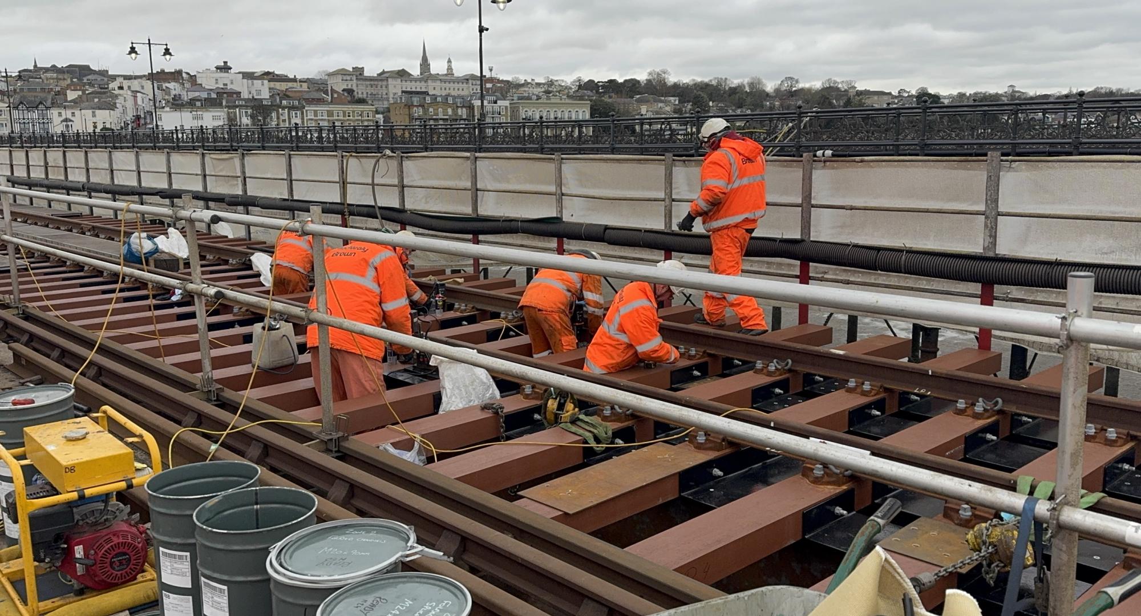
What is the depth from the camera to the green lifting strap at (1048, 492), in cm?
248.2
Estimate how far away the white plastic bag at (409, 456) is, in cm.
544.5
